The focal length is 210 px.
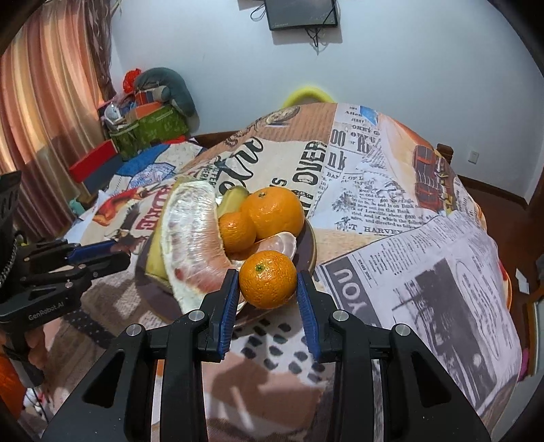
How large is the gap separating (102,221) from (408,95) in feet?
4.968

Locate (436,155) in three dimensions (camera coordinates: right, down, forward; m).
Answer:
(0.392, -0.161, 0.345)

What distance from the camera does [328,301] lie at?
0.087 meters

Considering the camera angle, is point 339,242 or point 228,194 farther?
point 228,194

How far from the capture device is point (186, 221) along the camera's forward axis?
157 mm

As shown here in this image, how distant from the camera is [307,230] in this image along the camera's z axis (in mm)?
212

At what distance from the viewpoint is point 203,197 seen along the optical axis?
0.165m

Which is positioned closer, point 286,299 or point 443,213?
point 286,299

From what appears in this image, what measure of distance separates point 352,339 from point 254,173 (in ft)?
1.061

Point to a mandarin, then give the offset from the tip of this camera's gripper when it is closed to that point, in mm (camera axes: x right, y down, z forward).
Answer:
(268, 279), offset (0, -9, -24)

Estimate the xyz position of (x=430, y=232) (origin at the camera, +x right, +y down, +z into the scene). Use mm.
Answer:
(198, 9, 196)

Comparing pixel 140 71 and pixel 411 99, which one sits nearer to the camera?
pixel 411 99

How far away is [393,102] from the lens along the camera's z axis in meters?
0.945

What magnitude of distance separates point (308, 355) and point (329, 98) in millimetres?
1348

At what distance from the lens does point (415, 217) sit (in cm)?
22.0

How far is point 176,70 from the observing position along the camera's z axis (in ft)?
3.906

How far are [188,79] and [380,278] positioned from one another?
5.654 ft

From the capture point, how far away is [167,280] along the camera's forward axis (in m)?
0.162
